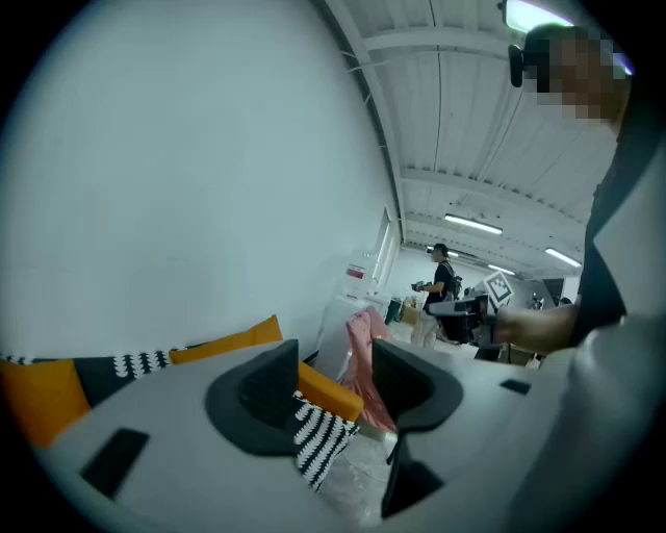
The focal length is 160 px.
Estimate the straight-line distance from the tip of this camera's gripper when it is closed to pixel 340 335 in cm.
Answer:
139.7

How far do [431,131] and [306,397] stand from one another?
8.702ft

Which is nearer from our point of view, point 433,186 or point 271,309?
point 271,309

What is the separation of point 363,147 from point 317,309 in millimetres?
1675

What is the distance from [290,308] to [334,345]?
0.640 metres

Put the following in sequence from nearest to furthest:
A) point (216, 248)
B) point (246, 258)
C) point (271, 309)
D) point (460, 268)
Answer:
1. point (216, 248)
2. point (246, 258)
3. point (271, 309)
4. point (460, 268)

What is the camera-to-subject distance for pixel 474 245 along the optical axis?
381.0cm

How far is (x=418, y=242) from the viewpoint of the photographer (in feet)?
15.290

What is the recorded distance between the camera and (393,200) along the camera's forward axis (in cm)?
317.6

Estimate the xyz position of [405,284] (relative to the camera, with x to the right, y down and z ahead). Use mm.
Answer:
(2318, 608, 4830)

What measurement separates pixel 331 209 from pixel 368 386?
1214 millimetres

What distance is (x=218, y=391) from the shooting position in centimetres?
3.8

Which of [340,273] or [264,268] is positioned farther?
[340,273]

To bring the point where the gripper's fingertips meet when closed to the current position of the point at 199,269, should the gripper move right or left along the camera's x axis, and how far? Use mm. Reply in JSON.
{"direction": "left", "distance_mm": 515}

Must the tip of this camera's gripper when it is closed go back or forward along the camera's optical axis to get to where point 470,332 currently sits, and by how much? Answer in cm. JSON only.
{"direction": "forward", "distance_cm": 15.2}

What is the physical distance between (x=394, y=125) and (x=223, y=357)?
7.609 feet

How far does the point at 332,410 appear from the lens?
0.634 meters

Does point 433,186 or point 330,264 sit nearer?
point 330,264

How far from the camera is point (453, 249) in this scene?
4.309 meters

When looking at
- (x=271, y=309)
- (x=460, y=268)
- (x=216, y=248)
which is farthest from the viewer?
(x=460, y=268)

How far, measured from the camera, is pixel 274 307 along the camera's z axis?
912 mm

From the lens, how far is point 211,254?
1.702ft

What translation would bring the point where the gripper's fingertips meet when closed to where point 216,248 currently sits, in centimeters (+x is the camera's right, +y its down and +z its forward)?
(-46.8, -12.3, 42.3)

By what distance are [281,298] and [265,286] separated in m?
0.170

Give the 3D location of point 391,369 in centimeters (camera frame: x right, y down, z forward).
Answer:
(3.1, 5.5, 7.3)

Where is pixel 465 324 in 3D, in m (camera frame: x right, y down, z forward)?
(0.285, 0.126, 0.270)

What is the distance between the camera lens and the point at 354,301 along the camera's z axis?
4.561 feet
